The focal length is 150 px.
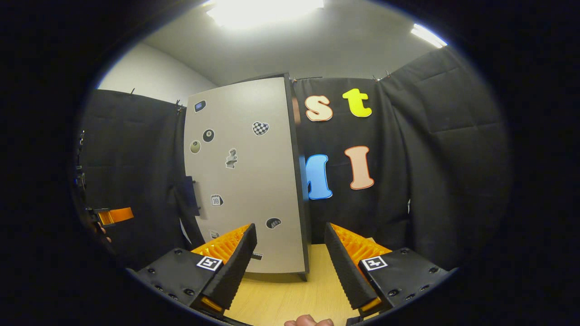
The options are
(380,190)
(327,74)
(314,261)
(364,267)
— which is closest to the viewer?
(364,267)

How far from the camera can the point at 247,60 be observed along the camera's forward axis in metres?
1.668

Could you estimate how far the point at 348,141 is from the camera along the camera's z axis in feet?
3.017

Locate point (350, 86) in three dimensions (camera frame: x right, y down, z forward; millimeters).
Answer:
(487, -733, 935)

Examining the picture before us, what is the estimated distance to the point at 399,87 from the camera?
0.676m

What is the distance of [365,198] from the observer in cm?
88.2

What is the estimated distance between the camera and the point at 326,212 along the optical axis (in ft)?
3.063

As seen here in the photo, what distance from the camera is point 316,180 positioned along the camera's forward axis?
0.937m

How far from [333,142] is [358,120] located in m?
0.275

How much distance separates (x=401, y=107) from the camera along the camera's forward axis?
0.707 m

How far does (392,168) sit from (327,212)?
1.855 ft

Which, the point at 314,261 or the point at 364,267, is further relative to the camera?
the point at 314,261

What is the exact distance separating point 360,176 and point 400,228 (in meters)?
0.532

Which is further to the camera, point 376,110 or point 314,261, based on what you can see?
point 376,110

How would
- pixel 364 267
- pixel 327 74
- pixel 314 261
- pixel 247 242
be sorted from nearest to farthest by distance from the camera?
pixel 364 267 < pixel 247 242 < pixel 314 261 < pixel 327 74

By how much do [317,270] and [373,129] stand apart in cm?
106.3

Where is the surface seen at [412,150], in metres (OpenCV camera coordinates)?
(0.762, -0.113, 0.665)

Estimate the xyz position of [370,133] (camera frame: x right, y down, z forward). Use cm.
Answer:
(56.3, -26.3, 89.4)

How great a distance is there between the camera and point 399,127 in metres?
0.775

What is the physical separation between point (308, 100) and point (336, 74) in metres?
0.548

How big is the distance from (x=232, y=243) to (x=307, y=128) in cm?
94.3

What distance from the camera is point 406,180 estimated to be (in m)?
0.723

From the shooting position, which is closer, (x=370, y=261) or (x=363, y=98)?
(x=370, y=261)
